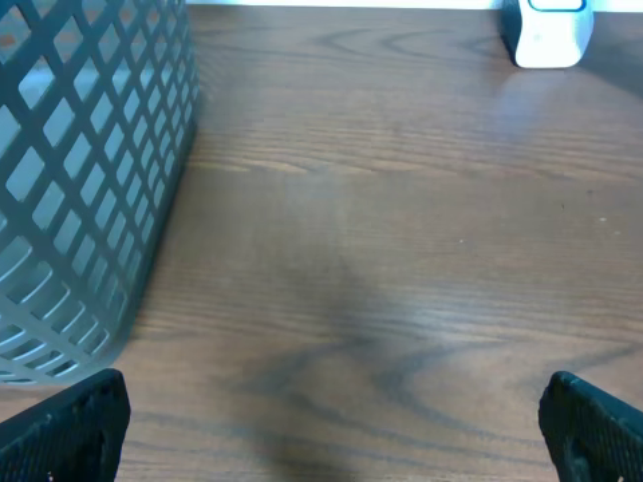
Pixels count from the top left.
Input: Let me know the depth of the spot at pixel 58,245. No need to be exact.
Output: Roughly 229 millimeters.
Input: Let me know the depth of the spot at pixel 493,56. No need to be exact.
Output: Roughly 568 millimeters.
Input: Let me know the depth of the spot at pixel 359,168. No need to be exact.
Output: Roughly 454 millimeters.
Input: Let me know the depth of the spot at pixel 568,256. No need to be exact.
Output: Roughly 389 millimeters.
